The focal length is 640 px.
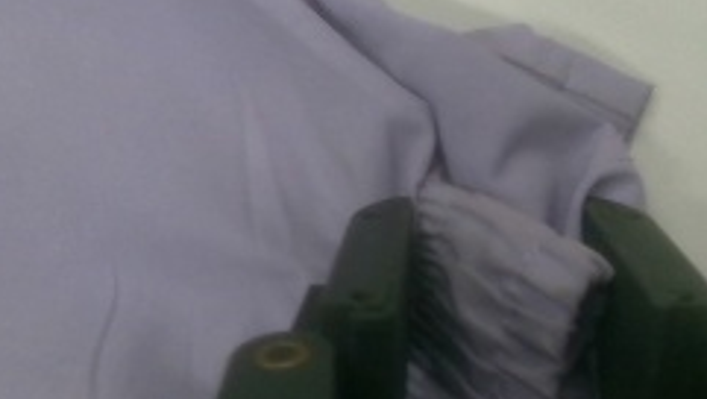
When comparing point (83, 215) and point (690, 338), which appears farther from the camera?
point (83, 215)

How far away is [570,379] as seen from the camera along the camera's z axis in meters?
0.086

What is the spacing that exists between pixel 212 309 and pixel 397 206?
0.044 m

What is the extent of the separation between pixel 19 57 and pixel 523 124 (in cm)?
13.1

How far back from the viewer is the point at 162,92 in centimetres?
14.3

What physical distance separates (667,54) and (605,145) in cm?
3.3

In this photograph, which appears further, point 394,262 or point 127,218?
point 127,218

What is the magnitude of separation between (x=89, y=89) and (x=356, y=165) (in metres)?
0.075

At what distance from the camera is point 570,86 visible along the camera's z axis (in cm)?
9.9

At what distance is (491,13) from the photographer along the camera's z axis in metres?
0.129

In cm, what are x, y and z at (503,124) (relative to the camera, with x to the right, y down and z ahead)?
(2.4, -1.2, 10.1)

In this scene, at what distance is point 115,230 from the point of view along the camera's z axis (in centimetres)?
13.8

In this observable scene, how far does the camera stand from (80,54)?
0.519 ft

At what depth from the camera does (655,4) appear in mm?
116

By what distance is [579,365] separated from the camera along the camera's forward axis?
86mm

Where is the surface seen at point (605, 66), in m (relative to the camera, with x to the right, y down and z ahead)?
(0.046, -0.024, 0.111)

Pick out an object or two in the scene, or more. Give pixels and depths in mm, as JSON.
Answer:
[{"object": "cloth", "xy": [83, 148], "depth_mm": 149}]

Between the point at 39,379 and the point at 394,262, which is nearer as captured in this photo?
the point at 394,262
